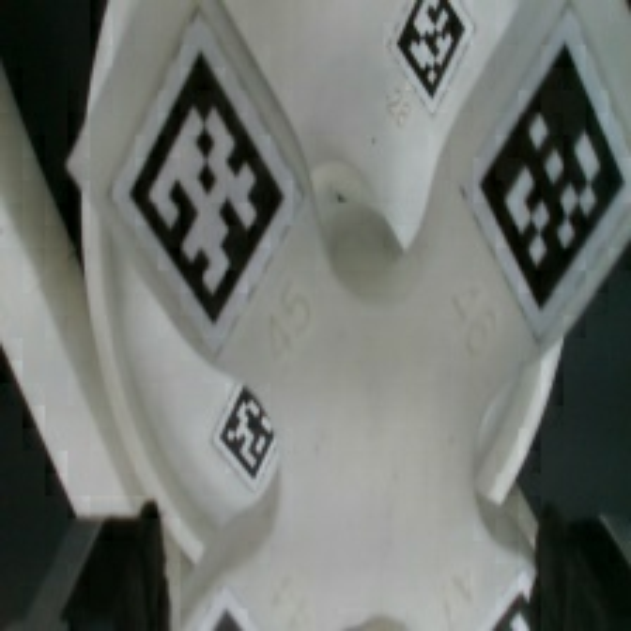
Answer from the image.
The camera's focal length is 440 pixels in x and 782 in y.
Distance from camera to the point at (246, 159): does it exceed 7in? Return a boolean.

False

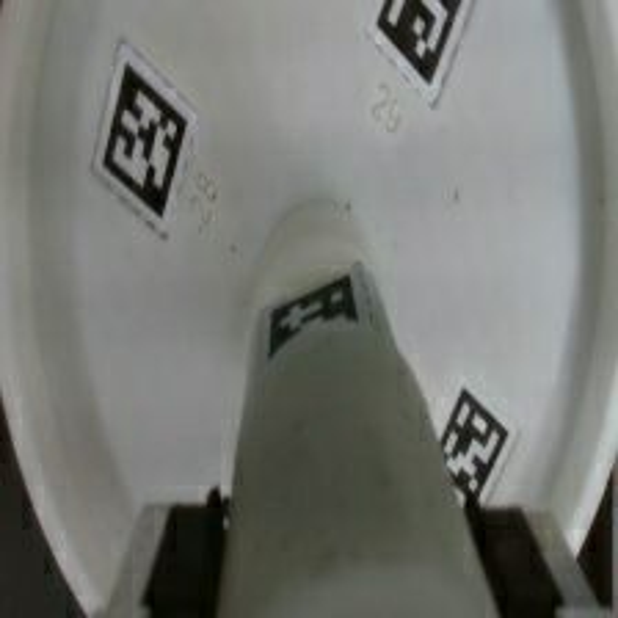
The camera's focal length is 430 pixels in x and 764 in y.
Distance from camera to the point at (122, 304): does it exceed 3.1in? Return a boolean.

True

